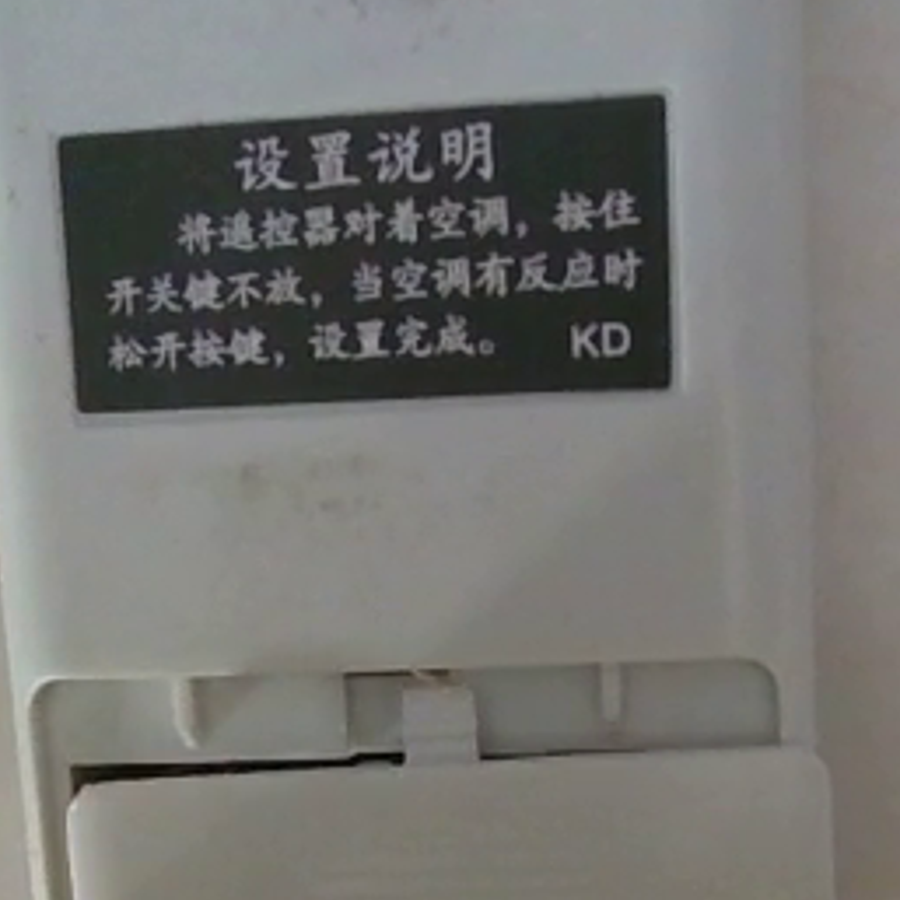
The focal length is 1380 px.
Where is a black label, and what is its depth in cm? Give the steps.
Pixel: (432, 250)
Endpoints: (70, 278), (668, 240)
Span in the image = sqrt((668 - 70)^2 + (278 - 240)^2) = 599 px
True span ≈ 3.7 cm
Distance from the camera = focal length * true span / span in the image = 1380 * 3.7 / 599 = 8.5 cm
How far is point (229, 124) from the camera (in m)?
0.083
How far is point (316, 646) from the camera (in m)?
0.087
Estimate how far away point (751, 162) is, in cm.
8.1
